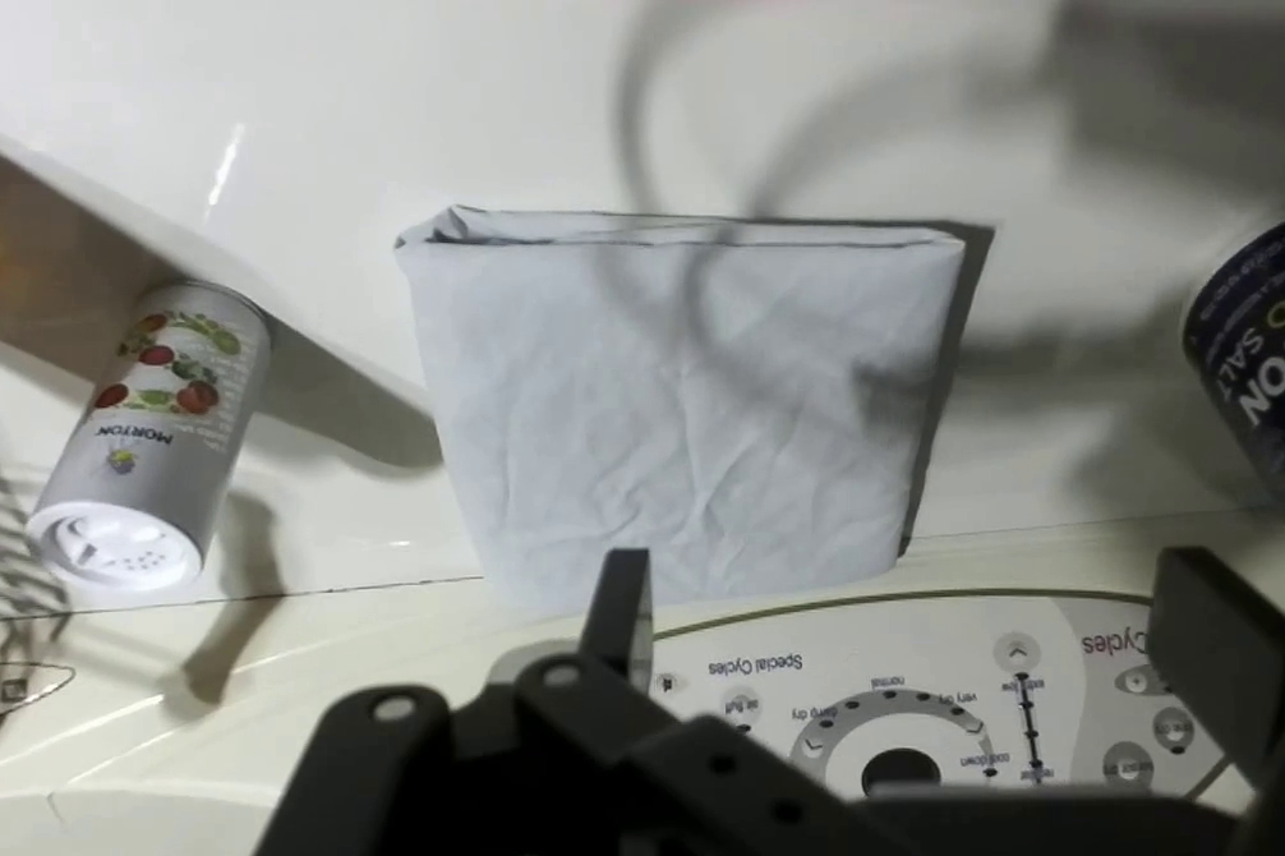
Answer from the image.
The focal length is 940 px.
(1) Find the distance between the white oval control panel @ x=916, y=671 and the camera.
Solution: around 16.3 in
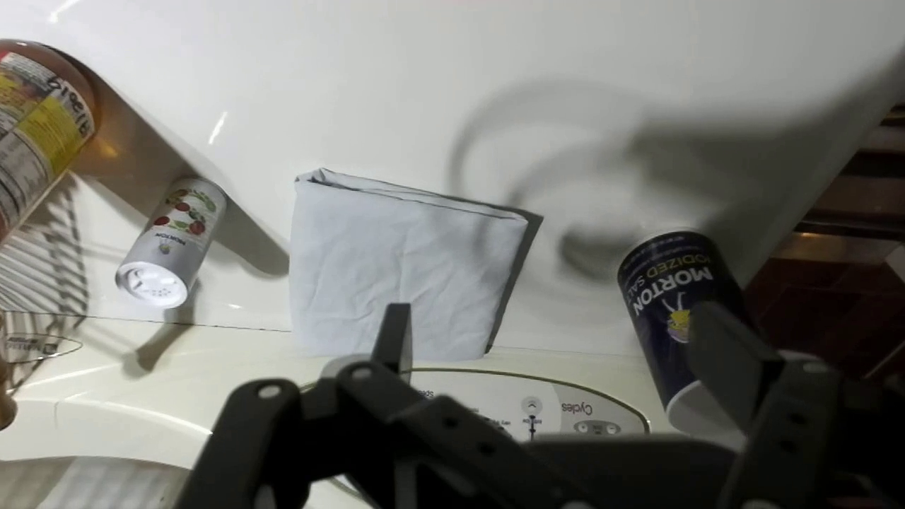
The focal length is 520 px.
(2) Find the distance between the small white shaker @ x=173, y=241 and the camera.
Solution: around 12.7 in
